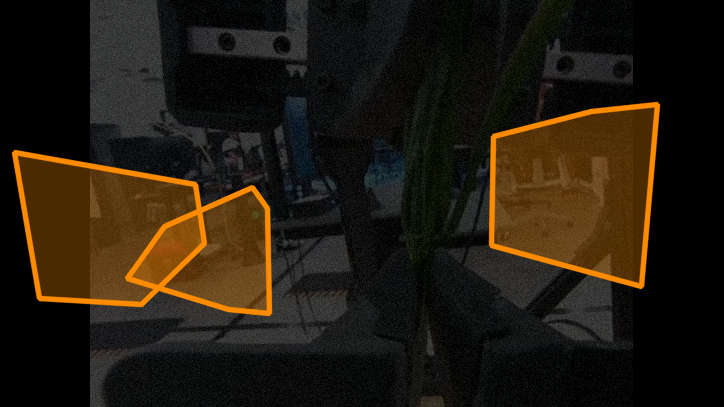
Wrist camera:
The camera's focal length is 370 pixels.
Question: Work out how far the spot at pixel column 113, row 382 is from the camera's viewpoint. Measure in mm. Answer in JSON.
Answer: {"answer_mm": 37}

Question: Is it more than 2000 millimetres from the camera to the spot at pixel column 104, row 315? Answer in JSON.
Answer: {"answer": true}

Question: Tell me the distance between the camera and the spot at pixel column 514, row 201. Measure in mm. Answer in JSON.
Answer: {"answer_mm": 3954}

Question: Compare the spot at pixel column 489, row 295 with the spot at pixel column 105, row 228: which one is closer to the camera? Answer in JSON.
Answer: {"answer": "spot at pixel column 489, row 295"}

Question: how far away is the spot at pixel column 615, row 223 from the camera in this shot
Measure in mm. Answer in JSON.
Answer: {"answer_mm": 433}

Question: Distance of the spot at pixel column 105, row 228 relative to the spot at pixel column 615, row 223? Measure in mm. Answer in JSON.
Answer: {"answer_mm": 6221}

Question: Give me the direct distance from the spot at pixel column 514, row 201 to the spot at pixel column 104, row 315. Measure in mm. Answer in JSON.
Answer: {"answer_mm": 4117}

